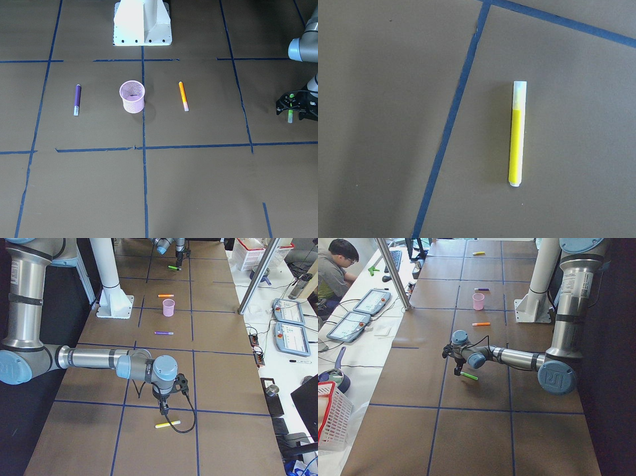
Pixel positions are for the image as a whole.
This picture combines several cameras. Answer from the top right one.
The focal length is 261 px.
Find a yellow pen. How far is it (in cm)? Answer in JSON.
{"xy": [518, 138], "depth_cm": 32.8}
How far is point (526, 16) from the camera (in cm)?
32.5
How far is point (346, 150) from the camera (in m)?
0.34
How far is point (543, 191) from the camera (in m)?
0.34
